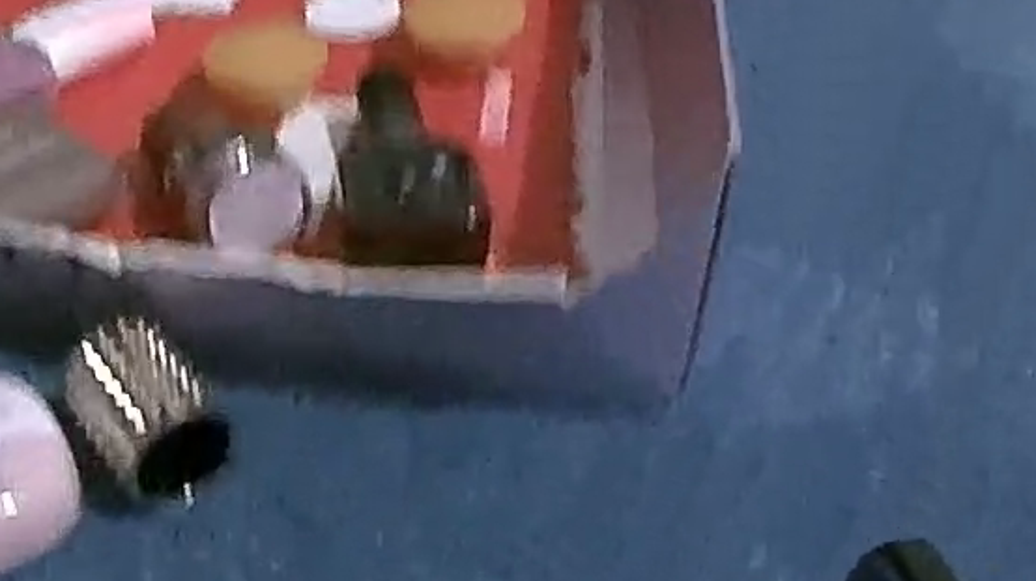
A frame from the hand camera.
Query: how long the studded metal cylinder in real life
Tell me briefly.
Result: 38 millimeters.
Query: Check whether the studded metal cylinder measures more than 50 millimeters from side to side.
Result: No
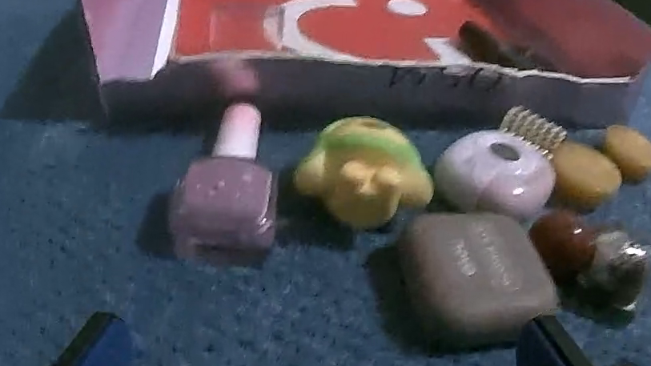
Query: Check whether the purple nail polish bottle measures more than 70 millimeters from side to side.
Result: No
